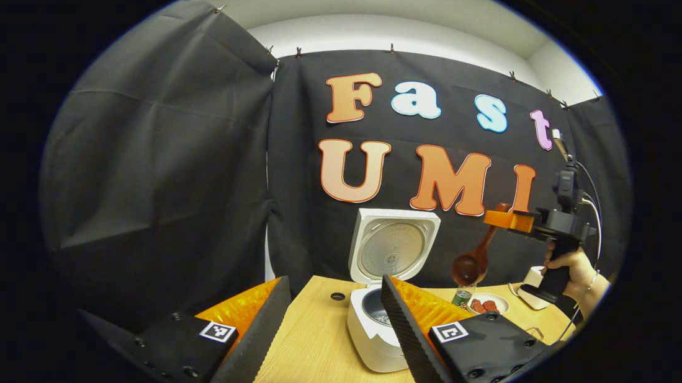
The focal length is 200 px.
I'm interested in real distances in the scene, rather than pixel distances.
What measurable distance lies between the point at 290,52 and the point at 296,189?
38.04 inches

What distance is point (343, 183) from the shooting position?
876 mm

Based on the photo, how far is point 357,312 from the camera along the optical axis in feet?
1.20

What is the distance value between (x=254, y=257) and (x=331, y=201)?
1.618 ft

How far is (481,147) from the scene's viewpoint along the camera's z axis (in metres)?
0.72

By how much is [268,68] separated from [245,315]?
1.19 meters

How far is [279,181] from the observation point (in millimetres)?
940

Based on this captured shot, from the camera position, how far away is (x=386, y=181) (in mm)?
823

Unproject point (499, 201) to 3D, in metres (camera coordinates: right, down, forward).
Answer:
(0.739, 0.044, 0.703)

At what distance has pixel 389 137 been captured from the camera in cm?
81.3

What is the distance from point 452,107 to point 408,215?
0.69 metres

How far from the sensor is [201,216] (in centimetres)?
55.8

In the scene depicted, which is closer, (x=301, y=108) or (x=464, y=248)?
(x=464, y=248)

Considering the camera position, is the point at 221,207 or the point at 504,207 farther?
the point at 221,207

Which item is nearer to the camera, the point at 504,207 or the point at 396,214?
the point at 504,207

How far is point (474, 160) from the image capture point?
72.6 centimetres

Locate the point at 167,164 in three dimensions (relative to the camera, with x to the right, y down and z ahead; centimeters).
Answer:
(-50.6, -9.8, 41.0)
